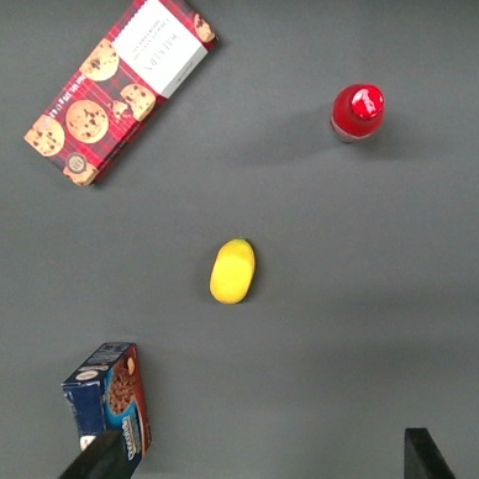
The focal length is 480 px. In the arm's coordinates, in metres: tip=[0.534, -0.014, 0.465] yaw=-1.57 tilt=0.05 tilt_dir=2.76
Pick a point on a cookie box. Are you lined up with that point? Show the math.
Cookie box: at (108, 396)
Spot straight below the gripper: (291, 240)
Gap right in the image ~ -0.212 m
Gap up in the image ~ -0.165 m
Image right, in the arm's axes = (cos(yaw), sin(yaw)) = (cos(-1.57), sin(-1.57)) = (0.001, -1.000)
Image up, in the arm's axes = (-sin(yaw), cos(yaw)) = (1.000, 0.001)
Move = gap right * image right + gap up * image up = -0.212 * (0.001, -1.000) + (-0.165) * (1.000, 0.001) = (-0.165, 0.212) m
New position = tip + move = (0.534, -0.014) + (-0.165, 0.212) = (0.369, 0.198) m
Distance to move = sqrt((-0.165)**2 + 0.212**2) = 0.269 m
Lined up (within 0.02 m)? 0.269 >= 0.02, so no
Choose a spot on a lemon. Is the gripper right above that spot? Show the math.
Lemon: at (232, 270)
Spot straight below the gripper: (291, 240)
Gap right in the image ~ -0.070 m
Gap up in the image ~ -0.030 m
Image right, in the arm's axes = (cos(yaw), sin(yaw)) = (cos(-1.57), sin(-1.57)) = (0.001, -1.000)
Image up, in the arm's axes = (-sin(yaw), cos(yaw)) = (1.000, 0.001)
Move = gap right * image right + gap up * image up = -0.070 * (0.001, -1.000) + (-0.030) * (1.000, 0.001) = (-0.030, 0.070) m
New position = tip + move = (0.534, -0.014) + (-0.030, 0.070) = (0.504, 0.056) m
Distance to move = sqrt((-0.030)**2 + 0.070**2) = 0.076 m
Lined up (within 0.02 m)? 0.076 >= 0.02, so no
